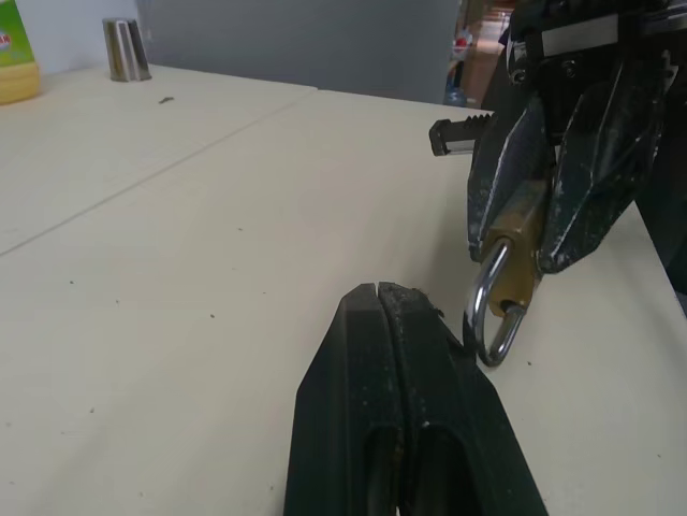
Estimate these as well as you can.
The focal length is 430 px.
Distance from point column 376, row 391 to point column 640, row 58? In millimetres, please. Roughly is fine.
113 mm
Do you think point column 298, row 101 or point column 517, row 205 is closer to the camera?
point column 517, row 205
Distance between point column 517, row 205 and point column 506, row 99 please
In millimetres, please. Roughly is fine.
34 mm
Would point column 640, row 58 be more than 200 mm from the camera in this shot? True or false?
false
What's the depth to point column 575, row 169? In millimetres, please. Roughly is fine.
103 mm
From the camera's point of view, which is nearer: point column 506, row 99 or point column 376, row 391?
point column 376, row 391
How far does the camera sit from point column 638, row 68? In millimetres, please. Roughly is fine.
106 mm
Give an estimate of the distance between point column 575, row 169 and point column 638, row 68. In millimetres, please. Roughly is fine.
33 mm
